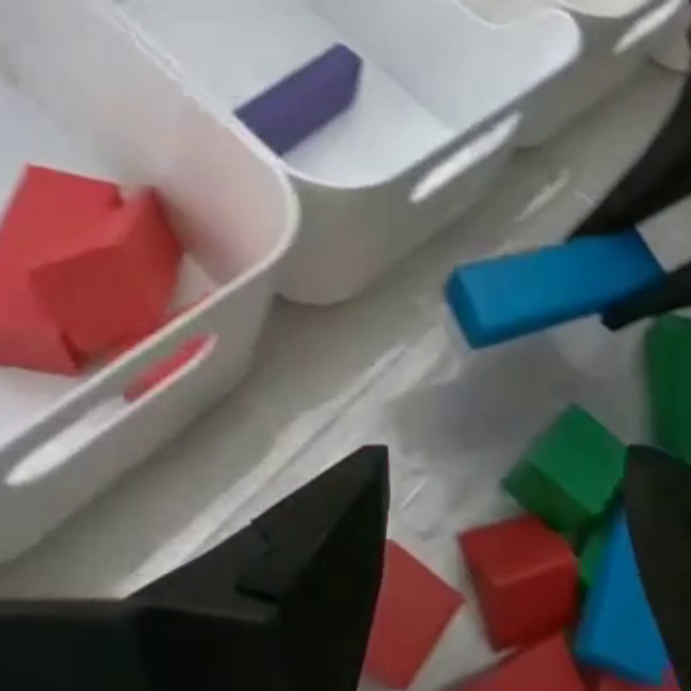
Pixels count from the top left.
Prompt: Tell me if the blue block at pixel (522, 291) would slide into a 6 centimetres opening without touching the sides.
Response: yep

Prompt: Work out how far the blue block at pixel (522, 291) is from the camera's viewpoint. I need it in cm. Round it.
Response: 20 centimetres

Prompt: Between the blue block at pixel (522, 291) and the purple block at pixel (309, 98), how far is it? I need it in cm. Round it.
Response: 14 centimetres

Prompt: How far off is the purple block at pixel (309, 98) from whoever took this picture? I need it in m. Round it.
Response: 0.27 metres

